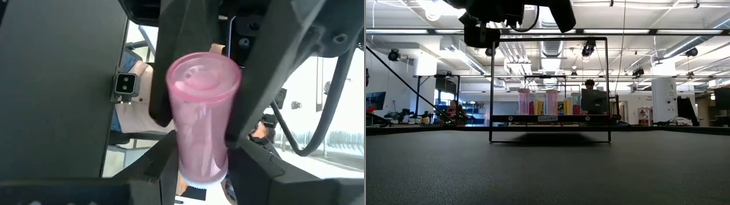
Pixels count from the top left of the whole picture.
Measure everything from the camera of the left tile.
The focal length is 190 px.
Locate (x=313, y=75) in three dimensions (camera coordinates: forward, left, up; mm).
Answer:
(2448, -1704, 346)

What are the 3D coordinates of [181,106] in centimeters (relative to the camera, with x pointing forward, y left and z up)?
(6.2, 0.0, -0.1)

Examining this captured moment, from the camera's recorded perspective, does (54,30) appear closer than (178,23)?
No

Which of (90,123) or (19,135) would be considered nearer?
(19,135)

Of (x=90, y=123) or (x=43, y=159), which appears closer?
(x=43, y=159)

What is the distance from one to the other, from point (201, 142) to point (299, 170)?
3.4cm

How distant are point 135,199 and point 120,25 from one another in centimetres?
45.9

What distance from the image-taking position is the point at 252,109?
0.061m

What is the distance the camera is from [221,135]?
71 millimetres

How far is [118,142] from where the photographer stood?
3.158ft

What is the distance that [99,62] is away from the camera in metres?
0.377

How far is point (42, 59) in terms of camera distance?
0.268 metres

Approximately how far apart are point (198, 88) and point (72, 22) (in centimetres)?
33.5

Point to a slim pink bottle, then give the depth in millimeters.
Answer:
(202, 120), 64 millimeters

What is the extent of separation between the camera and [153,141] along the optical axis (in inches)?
41.69

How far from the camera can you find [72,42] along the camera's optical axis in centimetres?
31.4

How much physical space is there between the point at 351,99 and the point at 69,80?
2.925 meters

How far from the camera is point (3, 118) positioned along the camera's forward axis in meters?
0.227
